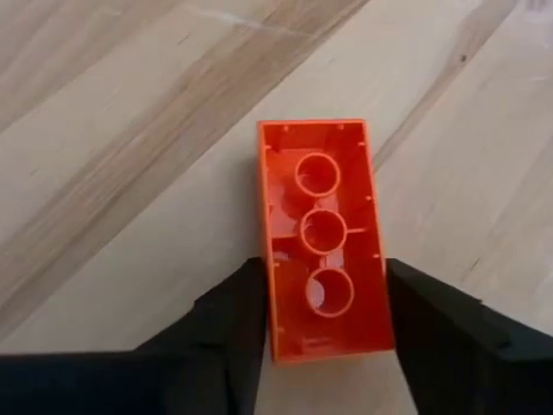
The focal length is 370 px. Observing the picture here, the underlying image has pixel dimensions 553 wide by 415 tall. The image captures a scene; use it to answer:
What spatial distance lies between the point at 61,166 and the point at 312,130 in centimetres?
7.6

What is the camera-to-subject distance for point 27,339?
0.10 metres

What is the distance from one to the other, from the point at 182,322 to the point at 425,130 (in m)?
0.12

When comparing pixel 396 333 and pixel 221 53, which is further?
pixel 221 53

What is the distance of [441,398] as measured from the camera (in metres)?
0.07

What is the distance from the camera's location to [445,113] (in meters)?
0.14

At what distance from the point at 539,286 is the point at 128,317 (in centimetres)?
14.2

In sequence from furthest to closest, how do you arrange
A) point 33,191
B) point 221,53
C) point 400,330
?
point 221,53 > point 33,191 > point 400,330

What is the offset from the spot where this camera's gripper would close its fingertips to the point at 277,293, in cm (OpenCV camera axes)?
(-1.5, 0.4, -0.7)

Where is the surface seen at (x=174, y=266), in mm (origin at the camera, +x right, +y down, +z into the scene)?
(-30, 18, 113)

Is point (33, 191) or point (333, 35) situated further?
point (333, 35)

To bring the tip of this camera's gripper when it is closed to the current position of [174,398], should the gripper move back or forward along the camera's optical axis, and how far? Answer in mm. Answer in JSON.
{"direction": "back", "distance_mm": 63}

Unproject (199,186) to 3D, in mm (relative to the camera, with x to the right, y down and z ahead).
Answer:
(-24, -7, 120)

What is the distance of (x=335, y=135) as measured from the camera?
11.2cm

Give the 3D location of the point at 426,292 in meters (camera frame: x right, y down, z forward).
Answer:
(0.032, 0.018, 0.079)

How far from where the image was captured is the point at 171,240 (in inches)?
4.51

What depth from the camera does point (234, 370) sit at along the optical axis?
0.239 feet

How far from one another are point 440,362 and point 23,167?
12.2 centimetres

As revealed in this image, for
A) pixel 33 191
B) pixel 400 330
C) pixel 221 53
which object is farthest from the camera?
pixel 221 53

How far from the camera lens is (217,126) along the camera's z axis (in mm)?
126

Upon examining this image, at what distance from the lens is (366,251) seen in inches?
4.06

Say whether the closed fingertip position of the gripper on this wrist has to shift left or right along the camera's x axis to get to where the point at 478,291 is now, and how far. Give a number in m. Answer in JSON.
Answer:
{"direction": "right", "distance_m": 0.056}

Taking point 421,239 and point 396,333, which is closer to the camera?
point 396,333

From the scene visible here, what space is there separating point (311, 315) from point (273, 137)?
2.04 inches

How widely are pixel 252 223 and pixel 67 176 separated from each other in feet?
0.19

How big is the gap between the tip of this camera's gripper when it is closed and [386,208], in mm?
37

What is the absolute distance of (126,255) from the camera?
111 mm
